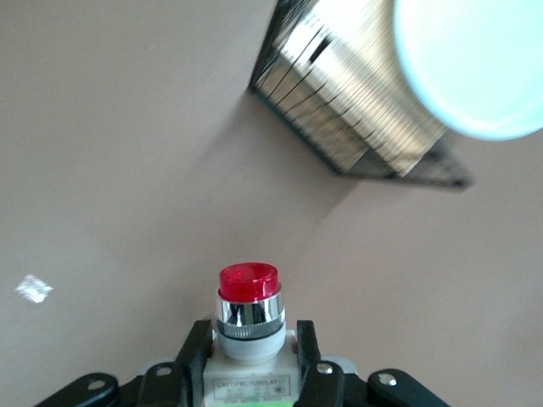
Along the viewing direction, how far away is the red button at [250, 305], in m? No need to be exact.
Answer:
0.13
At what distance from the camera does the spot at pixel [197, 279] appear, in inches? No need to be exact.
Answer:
18
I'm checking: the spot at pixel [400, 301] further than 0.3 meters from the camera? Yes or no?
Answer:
Yes
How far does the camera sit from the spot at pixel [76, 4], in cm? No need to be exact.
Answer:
39
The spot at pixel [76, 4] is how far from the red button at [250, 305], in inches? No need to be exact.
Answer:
16
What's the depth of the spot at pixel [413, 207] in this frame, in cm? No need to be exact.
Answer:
48
